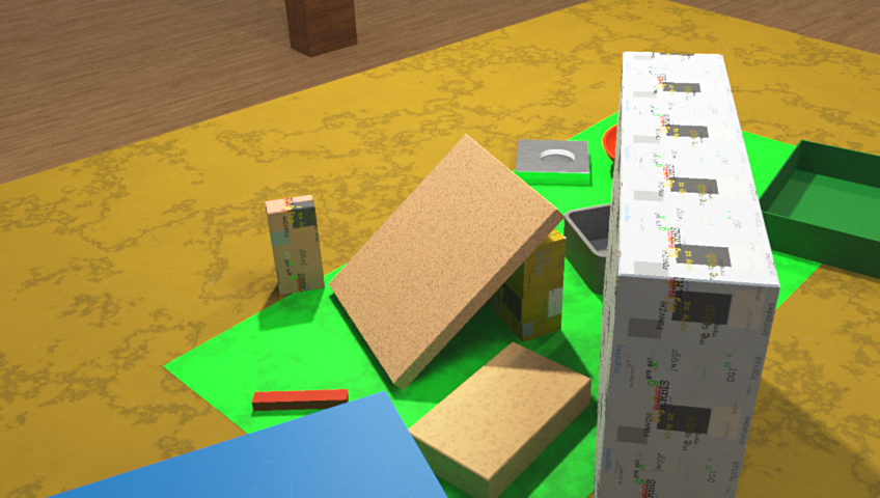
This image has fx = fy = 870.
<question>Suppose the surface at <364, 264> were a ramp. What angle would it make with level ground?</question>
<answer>39°</answer>
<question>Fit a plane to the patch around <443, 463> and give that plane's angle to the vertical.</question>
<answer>0°</answer>
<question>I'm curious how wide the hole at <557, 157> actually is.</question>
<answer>3 centimetres</answer>
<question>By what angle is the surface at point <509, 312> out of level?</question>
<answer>90°</answer>
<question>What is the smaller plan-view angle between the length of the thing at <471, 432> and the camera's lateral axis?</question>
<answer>50°</answer>
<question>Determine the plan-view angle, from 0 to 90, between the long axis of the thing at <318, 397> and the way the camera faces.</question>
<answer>89°</answer>
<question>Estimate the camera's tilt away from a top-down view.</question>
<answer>58°</answer>
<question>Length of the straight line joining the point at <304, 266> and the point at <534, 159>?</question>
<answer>28 centimetres</answer>
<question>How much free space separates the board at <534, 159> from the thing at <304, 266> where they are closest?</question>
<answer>22 centimetres</answer>
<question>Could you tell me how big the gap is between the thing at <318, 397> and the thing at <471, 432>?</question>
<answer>6 centimetres</answer>
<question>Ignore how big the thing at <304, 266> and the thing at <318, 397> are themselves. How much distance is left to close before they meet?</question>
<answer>12 centimetres</answer>
